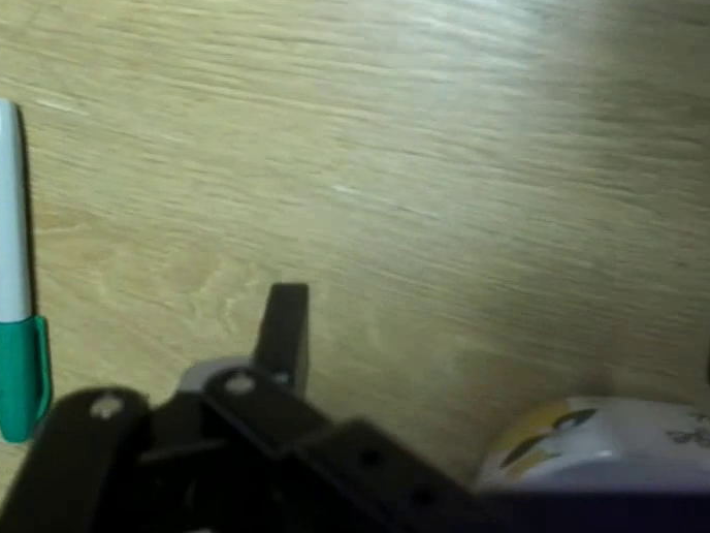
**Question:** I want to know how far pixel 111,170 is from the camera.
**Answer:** 29.9 centimeters

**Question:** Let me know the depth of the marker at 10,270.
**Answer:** 30.0 centimeters

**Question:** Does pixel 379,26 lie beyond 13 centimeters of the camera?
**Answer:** Yes

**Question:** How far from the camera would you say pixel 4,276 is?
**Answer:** 29.9 centimeters

